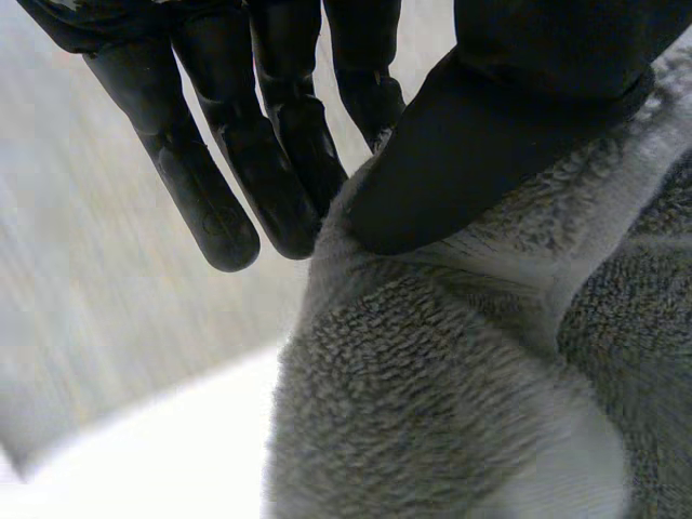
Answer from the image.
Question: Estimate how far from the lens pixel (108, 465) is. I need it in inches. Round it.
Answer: Close to 19 inches.

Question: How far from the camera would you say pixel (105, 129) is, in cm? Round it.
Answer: Maybe 50 centimeters.

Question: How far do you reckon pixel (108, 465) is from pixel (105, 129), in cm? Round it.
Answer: About 39 centimeters.

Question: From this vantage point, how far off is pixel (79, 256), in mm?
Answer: It's 514 millimeters away.

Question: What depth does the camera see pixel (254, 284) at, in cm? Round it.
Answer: Looks like 59 centimeters.

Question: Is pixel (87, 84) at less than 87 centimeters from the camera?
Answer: Yes.

